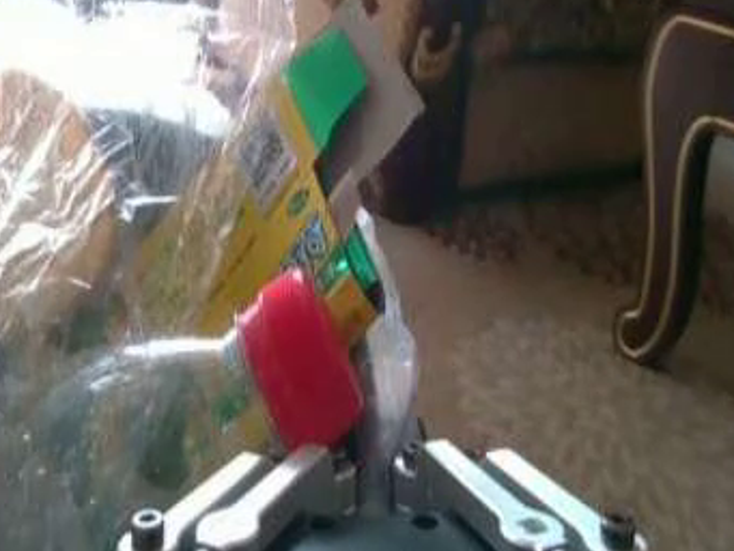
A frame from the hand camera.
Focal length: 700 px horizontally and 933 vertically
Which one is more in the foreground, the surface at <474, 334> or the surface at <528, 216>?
The surface at <474, 334>

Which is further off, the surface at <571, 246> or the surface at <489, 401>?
The surface at <571, 246>

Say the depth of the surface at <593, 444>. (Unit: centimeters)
~96.6 cm

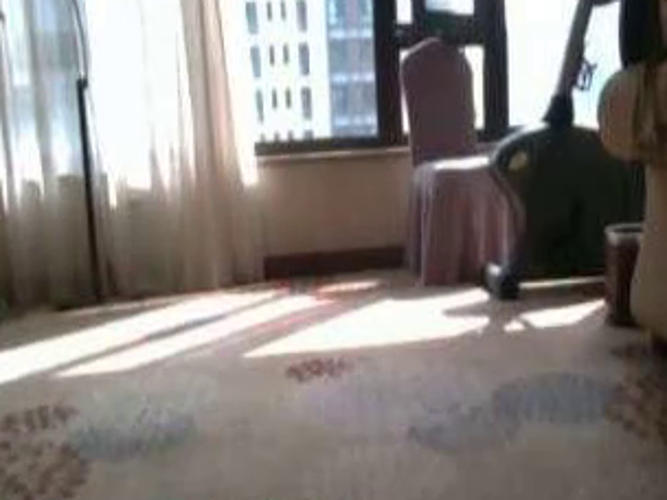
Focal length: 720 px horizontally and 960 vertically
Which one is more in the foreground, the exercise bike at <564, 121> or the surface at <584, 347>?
The surface at <584, 347>

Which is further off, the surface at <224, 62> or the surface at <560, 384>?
The surface at <224, 62>

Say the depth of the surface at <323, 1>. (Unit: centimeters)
~398.9 cm

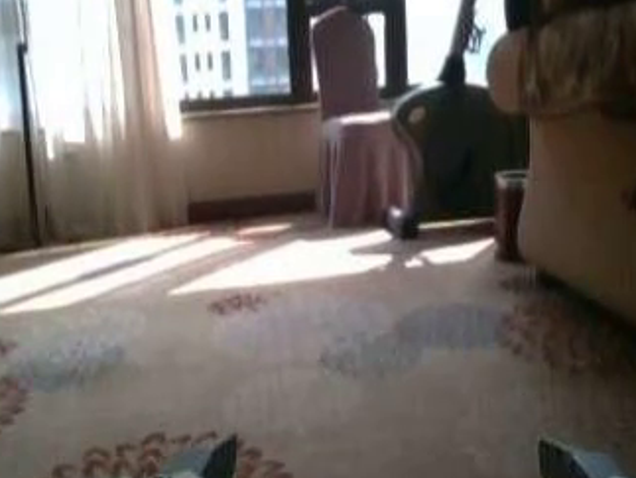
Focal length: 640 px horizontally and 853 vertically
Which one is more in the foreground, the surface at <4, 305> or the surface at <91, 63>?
The surface at <4, 305>

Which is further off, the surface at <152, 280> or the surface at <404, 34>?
The surface at <404, 34>

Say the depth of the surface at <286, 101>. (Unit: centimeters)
~393.2 cm

